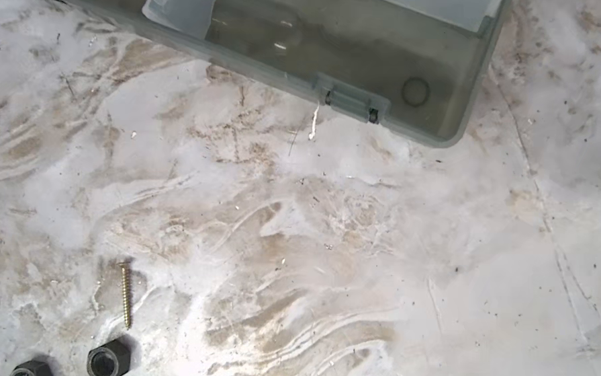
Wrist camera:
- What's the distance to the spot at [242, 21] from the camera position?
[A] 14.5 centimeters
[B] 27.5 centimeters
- B
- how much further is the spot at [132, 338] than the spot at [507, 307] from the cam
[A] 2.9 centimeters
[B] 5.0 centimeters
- B
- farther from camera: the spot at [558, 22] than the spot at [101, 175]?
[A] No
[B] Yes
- A
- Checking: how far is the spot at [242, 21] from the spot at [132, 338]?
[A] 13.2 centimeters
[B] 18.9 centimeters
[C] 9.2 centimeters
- B
